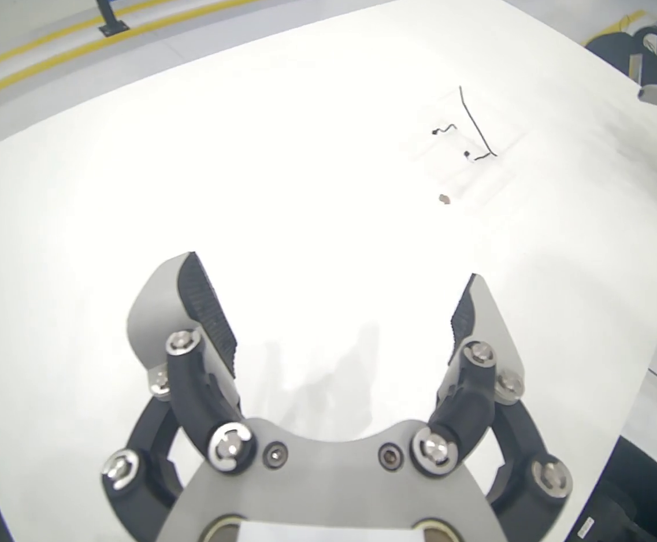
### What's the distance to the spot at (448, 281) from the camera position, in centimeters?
23.6 centimeters

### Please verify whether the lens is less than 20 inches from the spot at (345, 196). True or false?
true

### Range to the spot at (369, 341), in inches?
8.1 inches

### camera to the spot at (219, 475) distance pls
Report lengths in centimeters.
5.6 centimeters

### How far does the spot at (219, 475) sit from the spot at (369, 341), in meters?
0.159 meters

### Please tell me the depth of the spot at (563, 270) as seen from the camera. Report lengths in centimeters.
24.8 centimeters

